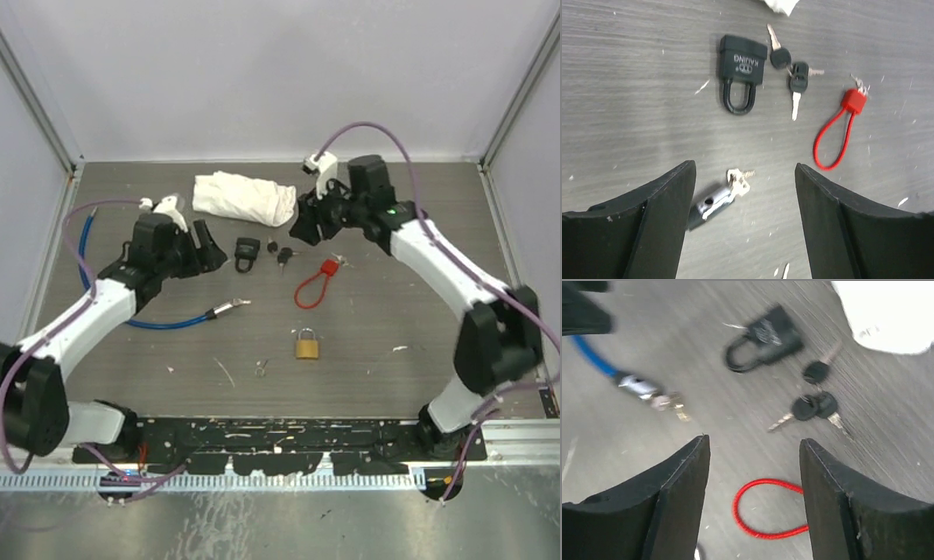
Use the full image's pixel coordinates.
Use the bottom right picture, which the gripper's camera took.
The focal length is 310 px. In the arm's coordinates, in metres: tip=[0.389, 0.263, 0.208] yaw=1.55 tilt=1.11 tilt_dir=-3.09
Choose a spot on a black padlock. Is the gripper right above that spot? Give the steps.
Black padlock: at (762, 339)
Spot straight below the gripper: (782, 463)
Error right in the image ~ -0.018 m
Error up in the image ~ 0.133 m
Image right, in the arm's axes = (cos(yaw), sin(yaw)) = (cos(1.55), sin(1.55)) = (0.021, 1.000)
Image up, in the arm's axes = (-sin(yaw), cos(yaw)) = (-1.000, 0.021)
Move = error right * image right + error up * image up = -0.018 * (0.021, 1.000) + 0.133 * (-1.000, 0.021) = (-0.133, -0.015) m
Goal = tip + move = (0.389, 0.263) + (-0.133, -0.015) = (0.256, 0.248) m
Distance to move = sqrt((-0.133)**2 + (-0.015)**2) = 0.134 m
Lined up (within 0.02 m)? 0.134 >= 0.02, so no
